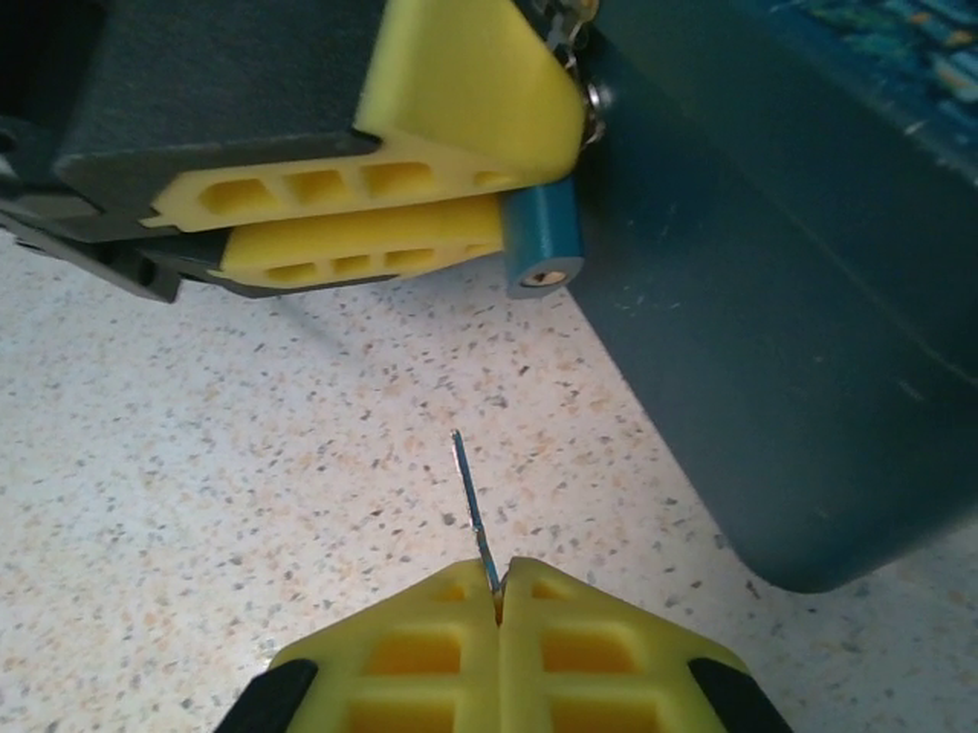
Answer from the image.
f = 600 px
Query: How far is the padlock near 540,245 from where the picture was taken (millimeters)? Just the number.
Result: 98
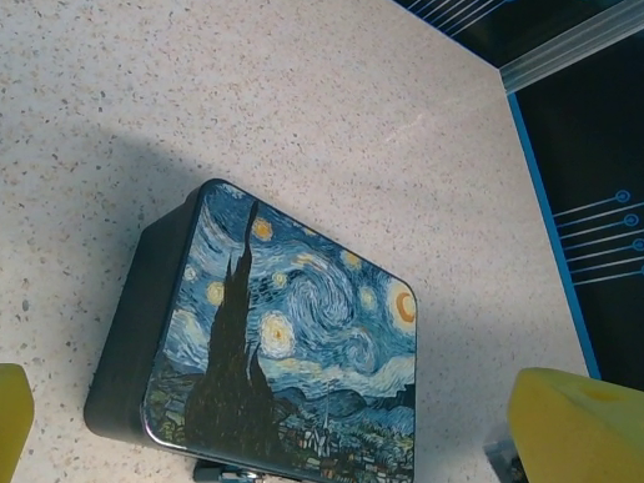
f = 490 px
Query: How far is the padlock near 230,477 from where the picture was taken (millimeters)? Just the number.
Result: 250
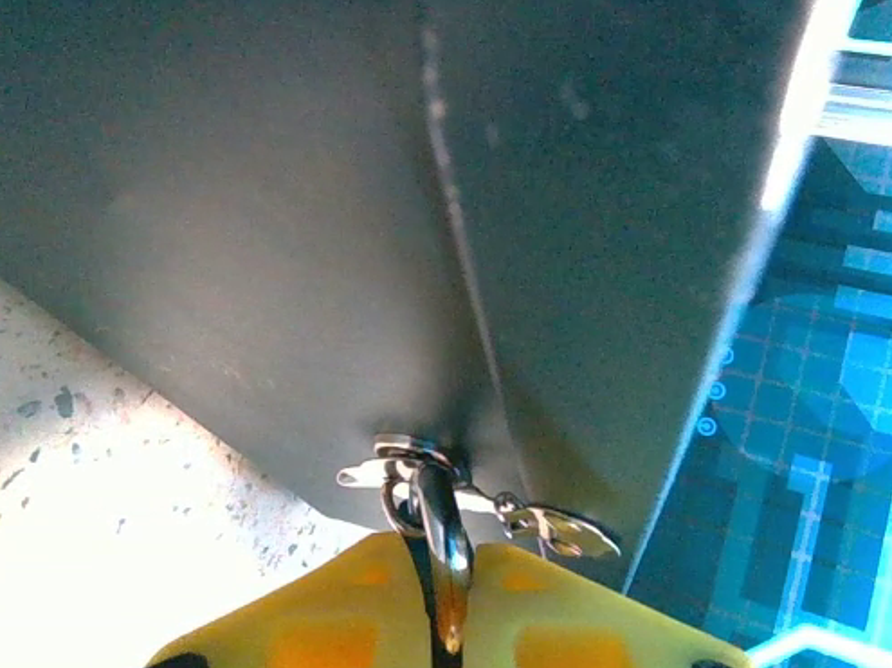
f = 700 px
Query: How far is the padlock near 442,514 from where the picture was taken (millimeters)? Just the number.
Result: 82
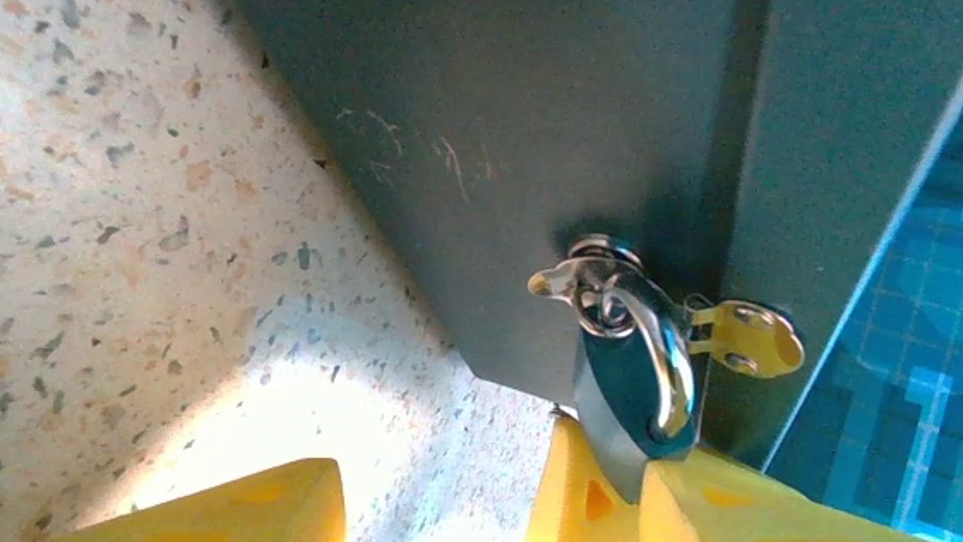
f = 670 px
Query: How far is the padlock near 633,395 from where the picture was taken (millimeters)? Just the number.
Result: 93
